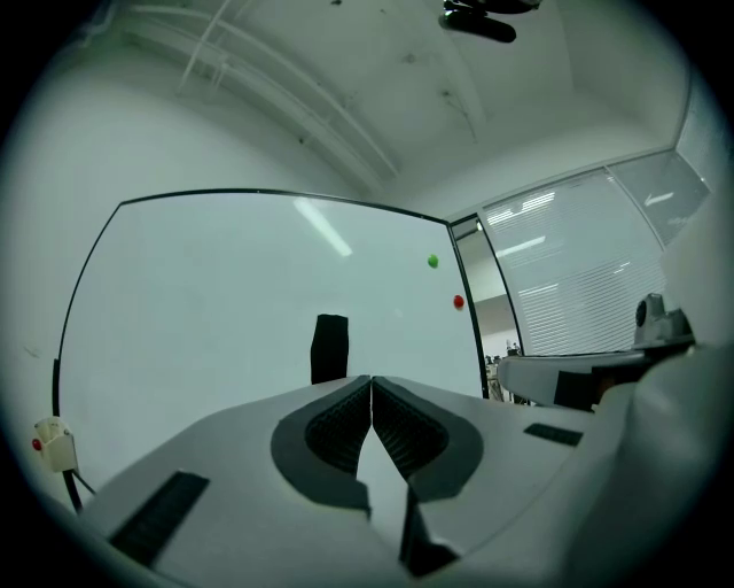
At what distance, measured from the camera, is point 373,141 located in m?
1.629

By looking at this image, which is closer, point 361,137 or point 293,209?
point 293,209

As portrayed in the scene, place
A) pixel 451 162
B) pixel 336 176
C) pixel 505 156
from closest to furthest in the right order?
pixel 505 156 < pixel 451 162 < pixel 336 176

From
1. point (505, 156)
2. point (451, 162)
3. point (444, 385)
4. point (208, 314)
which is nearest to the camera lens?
point (208, 314)

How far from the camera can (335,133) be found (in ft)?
4.903

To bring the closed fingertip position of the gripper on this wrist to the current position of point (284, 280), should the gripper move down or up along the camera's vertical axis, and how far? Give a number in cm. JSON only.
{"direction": "up", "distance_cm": 7.5}

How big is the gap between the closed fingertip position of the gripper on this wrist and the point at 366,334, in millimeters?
195

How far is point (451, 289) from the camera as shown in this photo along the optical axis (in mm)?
398

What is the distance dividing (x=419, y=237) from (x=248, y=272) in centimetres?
41.1

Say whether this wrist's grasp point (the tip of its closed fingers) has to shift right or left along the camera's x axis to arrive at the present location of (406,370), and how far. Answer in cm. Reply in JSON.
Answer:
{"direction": "right", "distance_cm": 6.1}

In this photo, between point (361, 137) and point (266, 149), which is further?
point (361, 137)

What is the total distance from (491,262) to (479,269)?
167 millimetres

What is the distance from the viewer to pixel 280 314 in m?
0.278

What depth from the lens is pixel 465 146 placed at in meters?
1.477

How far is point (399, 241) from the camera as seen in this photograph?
0.418 metres

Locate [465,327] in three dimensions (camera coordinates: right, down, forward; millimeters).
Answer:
(221, 82, 364)

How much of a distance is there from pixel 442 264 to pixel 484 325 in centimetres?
139.4

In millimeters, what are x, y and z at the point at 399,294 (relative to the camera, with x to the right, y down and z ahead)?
(65, 4, 355)

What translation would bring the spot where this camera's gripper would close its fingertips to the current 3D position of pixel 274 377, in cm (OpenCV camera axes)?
(-15.5, 7.9, 12.6)

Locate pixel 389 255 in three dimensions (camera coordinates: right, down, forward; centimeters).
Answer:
(4.8, -8.5, 39.1)

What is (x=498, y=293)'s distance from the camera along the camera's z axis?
1289 millimetres

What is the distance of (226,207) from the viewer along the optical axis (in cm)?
33.4

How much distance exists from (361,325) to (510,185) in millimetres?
1784

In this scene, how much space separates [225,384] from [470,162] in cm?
232.2

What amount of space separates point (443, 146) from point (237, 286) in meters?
2.563

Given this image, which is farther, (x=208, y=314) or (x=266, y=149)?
(x=266, y=149)

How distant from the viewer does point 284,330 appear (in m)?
0.270
